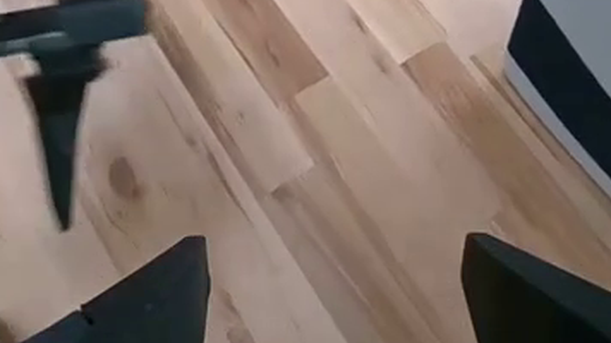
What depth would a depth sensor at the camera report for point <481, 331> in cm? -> 9.8 cm
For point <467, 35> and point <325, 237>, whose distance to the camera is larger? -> point <467, 35>
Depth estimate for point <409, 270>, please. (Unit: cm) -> 33.9 cm
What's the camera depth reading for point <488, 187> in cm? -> 36.0 cm
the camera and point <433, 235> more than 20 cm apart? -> yep
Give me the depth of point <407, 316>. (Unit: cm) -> 32.9 cm
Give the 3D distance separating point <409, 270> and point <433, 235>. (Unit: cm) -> 2.7 cm
